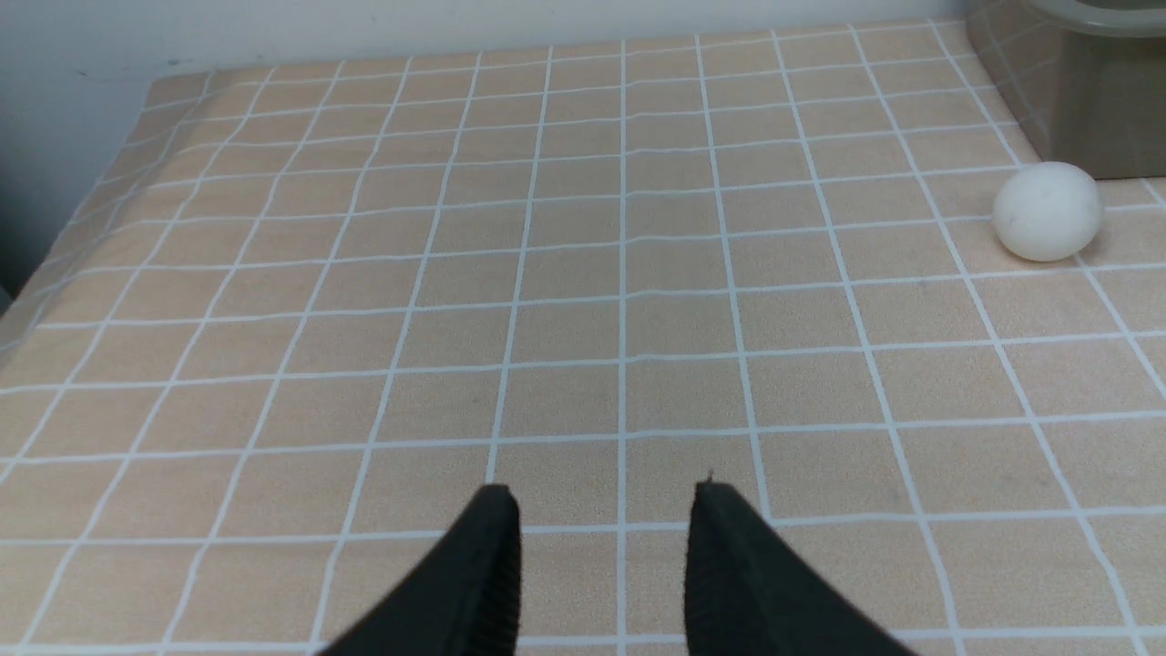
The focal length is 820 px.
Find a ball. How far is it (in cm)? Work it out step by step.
Location: (1046, 210)
Endpoints: (1034, 165), (1060, 258)
Size in the image = sqrt((1060 - 1034)^2 + (258 - 165)^2) = 97 px
True size ≈ 3.9 cm
Distance = focal length * true size / size in the image = 820 * 3.9 / 97 = 33.0 cm
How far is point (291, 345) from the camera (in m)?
0.357
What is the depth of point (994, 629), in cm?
23.7
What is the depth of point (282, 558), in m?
0.279
